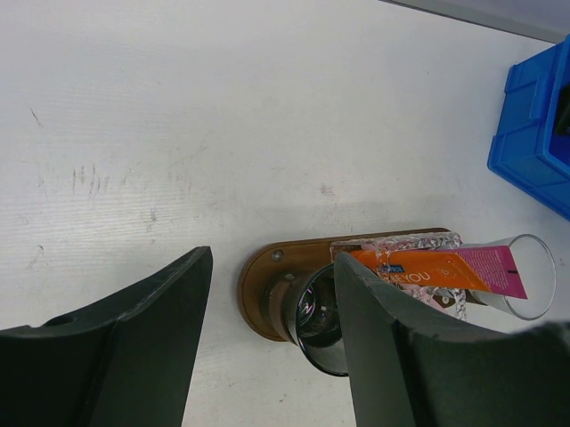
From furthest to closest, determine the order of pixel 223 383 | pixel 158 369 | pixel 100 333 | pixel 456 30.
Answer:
1. pixel 456 30
2. pixel 223 383
3. pixel 158 369
4. pixel 100 333

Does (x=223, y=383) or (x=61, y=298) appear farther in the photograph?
(x=223, y=383)

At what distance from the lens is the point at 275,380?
37.1 centimetres

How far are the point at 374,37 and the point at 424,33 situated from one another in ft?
0.300

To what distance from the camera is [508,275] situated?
0.883 ft

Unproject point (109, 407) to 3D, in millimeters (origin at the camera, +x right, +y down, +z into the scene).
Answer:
(-35, 38, 70)

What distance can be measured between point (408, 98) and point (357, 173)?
139 mm

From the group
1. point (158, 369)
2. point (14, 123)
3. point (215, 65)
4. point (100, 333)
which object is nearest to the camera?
point (100, 333)

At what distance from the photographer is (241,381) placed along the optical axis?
35.7cm

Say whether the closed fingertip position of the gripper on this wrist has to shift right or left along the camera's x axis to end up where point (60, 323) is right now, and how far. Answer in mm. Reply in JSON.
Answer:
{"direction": "left", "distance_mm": 42}

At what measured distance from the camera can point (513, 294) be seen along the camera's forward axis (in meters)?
0.273

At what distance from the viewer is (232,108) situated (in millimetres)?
377

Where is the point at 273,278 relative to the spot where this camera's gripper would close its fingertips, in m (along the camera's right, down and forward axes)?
(-0.004, 0.043, 0.192)

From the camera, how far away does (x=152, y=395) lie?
88 millimetres

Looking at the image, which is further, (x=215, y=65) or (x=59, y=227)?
(x=215, y=65)

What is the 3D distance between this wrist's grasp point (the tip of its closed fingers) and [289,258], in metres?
0.212

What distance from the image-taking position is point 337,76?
43.2 centimetres

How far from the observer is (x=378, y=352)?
0.259 ft

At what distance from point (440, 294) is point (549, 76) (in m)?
0.382

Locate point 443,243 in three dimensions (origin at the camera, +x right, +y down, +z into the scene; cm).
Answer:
(15.2, 2.5, 33.2)

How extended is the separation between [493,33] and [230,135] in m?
0.478

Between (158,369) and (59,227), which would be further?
(59,227)

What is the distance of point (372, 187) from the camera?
0.438m

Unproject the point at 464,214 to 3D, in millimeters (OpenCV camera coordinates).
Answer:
(258, -4, 496)

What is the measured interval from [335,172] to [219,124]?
5.72 inches

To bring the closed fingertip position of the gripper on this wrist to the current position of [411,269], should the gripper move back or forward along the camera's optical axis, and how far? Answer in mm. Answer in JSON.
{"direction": "forward", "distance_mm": 138}

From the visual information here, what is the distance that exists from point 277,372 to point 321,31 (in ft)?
1.317
